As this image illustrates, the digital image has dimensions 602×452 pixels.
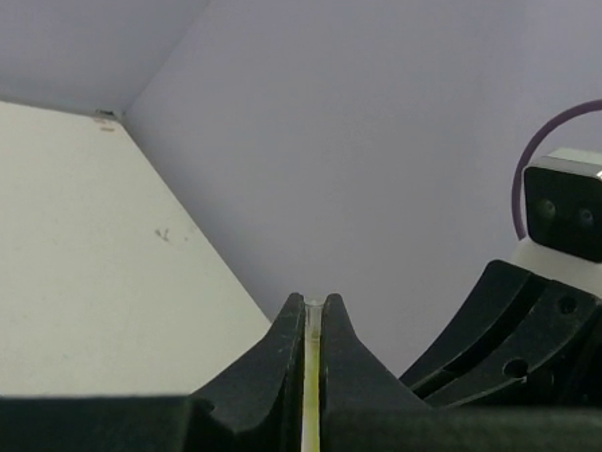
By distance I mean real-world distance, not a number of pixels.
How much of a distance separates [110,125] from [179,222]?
222 millimetres

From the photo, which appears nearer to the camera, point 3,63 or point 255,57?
point 3,63

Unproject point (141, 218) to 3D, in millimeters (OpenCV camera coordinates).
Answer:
(-236, -10, 800)

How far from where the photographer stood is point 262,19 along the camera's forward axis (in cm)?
88.7

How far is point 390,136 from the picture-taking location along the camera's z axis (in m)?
0.80

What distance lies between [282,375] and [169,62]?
967 mm

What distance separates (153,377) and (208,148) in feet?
1.52

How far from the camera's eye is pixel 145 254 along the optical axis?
2.437 feet

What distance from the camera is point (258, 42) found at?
2.925 ft

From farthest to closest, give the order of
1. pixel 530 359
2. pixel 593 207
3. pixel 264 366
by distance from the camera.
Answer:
pixel 593 207, pixel 530 359, pixel 264 366

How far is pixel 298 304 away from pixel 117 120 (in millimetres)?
956

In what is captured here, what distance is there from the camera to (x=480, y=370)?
0.609 ft

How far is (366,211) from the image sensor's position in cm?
81.9

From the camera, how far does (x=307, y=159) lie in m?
0.86

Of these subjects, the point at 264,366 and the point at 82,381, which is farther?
the point at 82,381

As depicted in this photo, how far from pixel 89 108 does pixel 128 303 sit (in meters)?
0.44

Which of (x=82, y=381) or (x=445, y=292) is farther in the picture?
(x=445, y=292)

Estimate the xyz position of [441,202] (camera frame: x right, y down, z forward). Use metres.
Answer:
(0.209, -0.035, 0.769)

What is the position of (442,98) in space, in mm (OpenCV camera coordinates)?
(209, -186, 763)

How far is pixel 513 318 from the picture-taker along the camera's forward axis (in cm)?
20.7

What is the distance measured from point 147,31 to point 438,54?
476 mm

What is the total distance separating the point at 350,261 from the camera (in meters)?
0.83

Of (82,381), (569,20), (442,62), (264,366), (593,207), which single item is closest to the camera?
(264,366)
